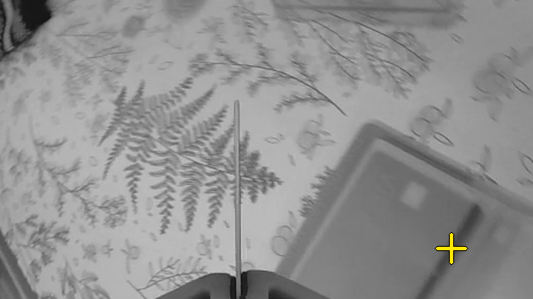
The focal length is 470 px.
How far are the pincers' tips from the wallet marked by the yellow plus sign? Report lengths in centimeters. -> 14.4
